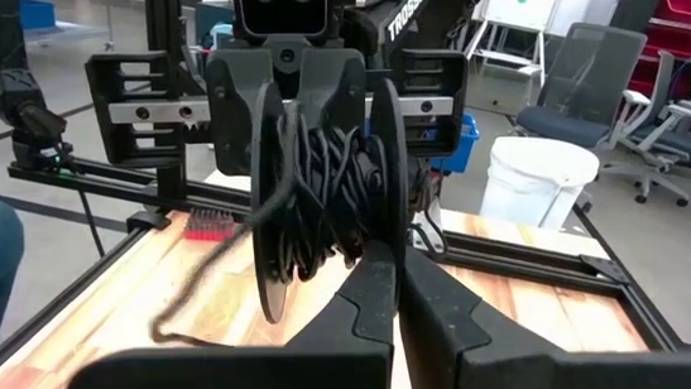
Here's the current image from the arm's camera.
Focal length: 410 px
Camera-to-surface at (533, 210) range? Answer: It's roughly 1694 millimeters from the lens.
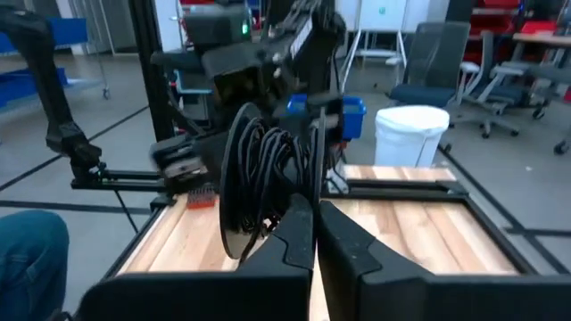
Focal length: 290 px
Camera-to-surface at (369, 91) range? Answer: It's roughly 4477 millimeters from the lens.
